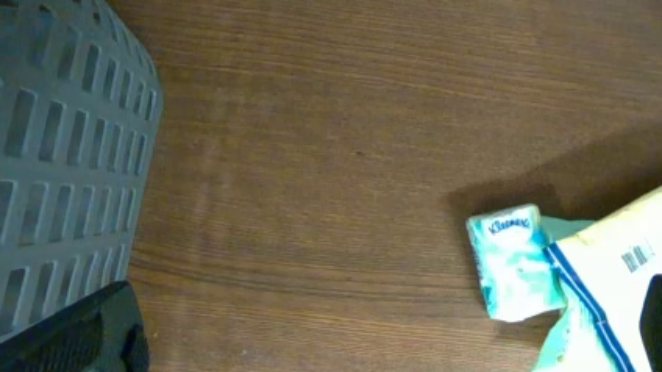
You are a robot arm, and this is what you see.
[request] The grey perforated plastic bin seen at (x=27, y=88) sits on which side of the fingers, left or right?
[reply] left
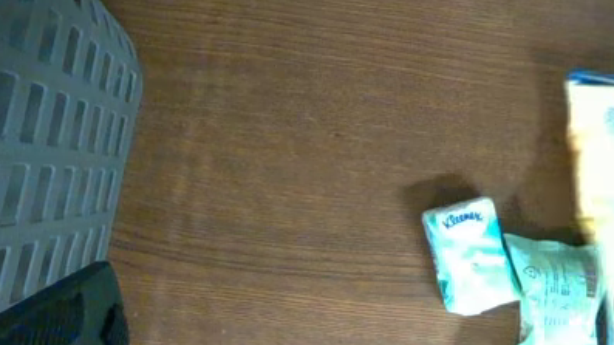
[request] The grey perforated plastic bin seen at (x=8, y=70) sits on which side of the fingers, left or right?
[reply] left
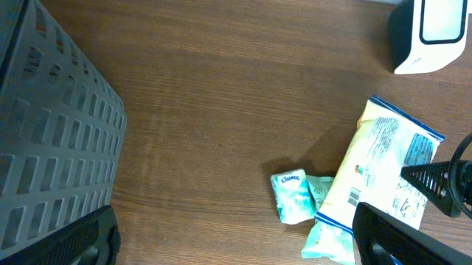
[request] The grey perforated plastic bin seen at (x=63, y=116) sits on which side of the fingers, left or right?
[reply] left
